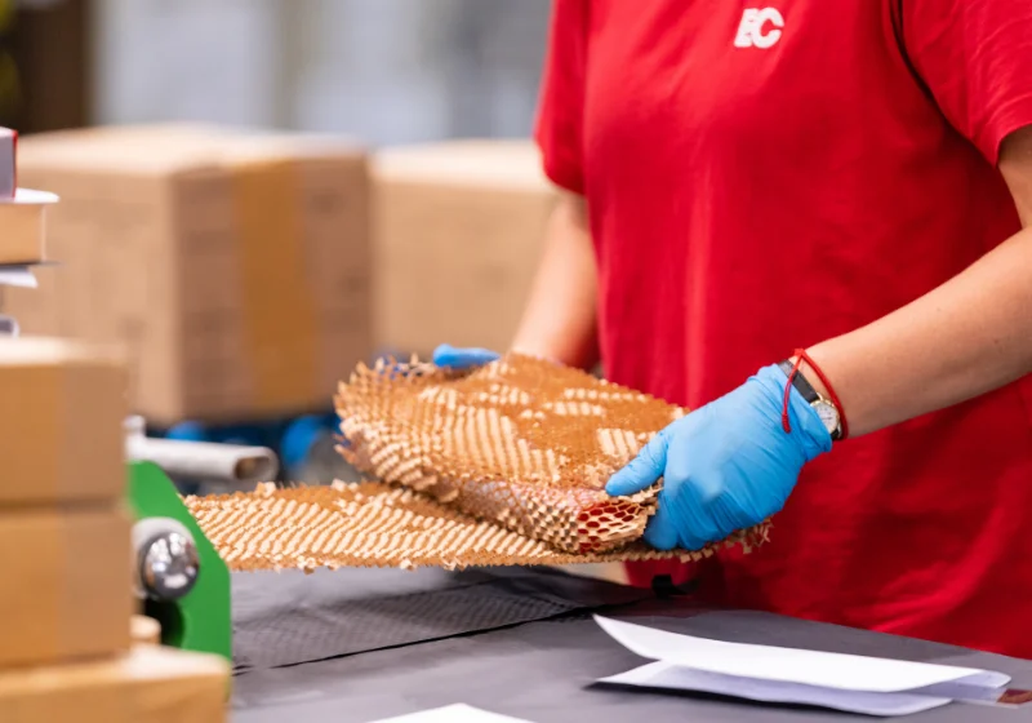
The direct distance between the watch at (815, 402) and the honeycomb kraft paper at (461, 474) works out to 0.7 ft.
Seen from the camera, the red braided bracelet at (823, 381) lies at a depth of 4.4 ft.
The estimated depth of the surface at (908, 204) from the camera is 4.7 ft.
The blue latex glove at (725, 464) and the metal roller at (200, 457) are 1.2 ft apart.
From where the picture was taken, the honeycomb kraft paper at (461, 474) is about 4.5 ft away.
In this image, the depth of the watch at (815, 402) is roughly 4.4 ft.
